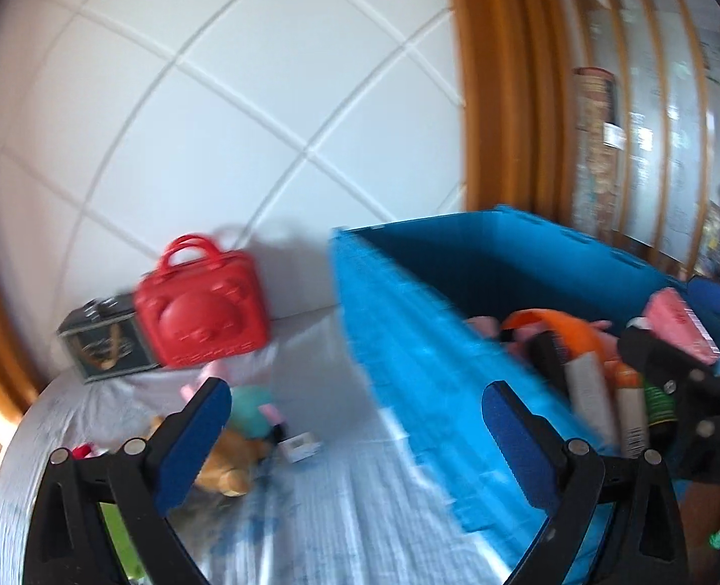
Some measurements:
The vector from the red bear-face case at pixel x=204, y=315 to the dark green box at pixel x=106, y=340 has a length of 301 millimeters.
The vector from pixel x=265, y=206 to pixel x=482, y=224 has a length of 513 millimeters.
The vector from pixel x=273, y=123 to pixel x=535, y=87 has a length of 769 millimeters.
